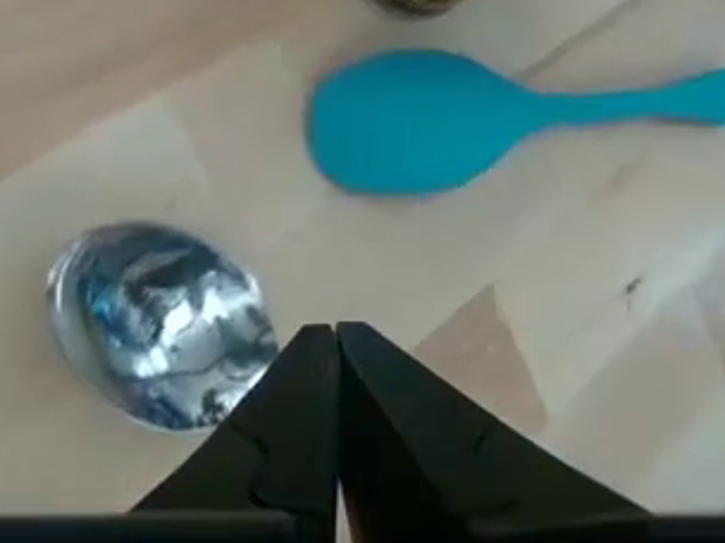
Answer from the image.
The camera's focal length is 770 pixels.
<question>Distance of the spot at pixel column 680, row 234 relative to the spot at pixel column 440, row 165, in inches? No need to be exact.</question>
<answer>4in</answer>
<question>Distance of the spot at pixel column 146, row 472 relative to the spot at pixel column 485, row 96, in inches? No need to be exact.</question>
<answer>5in</answer>
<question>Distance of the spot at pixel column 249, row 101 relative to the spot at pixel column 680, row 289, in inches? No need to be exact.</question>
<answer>6in</answer>
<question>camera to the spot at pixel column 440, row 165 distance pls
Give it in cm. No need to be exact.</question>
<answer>19cm</answer>
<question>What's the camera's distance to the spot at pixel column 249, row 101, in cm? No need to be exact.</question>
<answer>17cm</answer>
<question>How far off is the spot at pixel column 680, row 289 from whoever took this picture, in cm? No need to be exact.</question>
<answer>27cm</answer>
